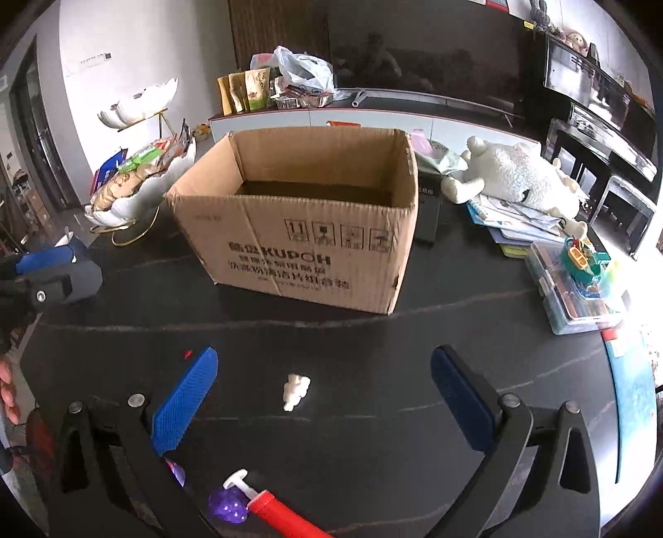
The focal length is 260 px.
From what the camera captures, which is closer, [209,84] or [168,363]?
[168,363]

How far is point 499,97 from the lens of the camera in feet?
3.337

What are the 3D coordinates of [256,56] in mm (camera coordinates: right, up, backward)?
(-467, 1439, -1217)

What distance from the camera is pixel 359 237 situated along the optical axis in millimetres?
189

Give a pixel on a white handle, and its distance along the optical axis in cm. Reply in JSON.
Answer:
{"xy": [237, 478], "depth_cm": 15.2}

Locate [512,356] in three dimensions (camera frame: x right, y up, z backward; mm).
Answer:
(214, -100, -222)

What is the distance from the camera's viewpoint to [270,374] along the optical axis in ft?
0.789

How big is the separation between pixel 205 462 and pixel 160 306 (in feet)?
0.727

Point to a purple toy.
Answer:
(227, 505)

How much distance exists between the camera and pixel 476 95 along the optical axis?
107.5 cm

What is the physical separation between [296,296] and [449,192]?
0.936 feet

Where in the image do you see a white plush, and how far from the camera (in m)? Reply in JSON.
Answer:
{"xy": [518, 174], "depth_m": 0.318}

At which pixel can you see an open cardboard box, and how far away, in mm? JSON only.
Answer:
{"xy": [306, 215], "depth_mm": 185}

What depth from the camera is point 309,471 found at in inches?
6.77

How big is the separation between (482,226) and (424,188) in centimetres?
12.3

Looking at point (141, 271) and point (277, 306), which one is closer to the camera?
point (277, 306)

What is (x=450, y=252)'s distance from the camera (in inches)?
13.31

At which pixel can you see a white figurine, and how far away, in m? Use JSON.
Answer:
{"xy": [295, 390], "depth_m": 0.212}

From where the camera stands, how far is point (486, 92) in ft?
3.398

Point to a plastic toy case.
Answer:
[576,281]

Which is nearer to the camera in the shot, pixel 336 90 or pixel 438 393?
pixel 438 393

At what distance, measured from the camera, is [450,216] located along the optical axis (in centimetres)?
39.4

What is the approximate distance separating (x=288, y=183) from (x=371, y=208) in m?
0.187
